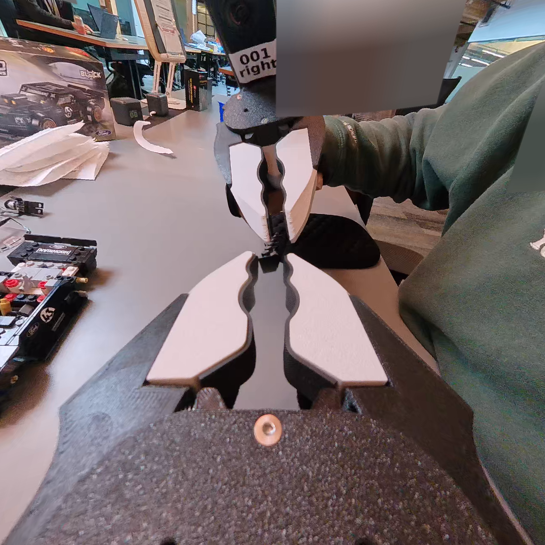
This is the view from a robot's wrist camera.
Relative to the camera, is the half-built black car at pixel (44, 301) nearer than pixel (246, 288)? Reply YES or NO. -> NO
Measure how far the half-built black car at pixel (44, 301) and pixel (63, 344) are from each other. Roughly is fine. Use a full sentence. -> Going straight from the half-built black car at pixel (44, 301) to pixel (63, 344) covers 4 cm.
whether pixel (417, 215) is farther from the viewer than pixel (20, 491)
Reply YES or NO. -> YES
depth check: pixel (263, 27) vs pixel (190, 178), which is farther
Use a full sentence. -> Comparing pixel (190, 178) and pixel (263, 27), the more distant object is pixel (190, 178).
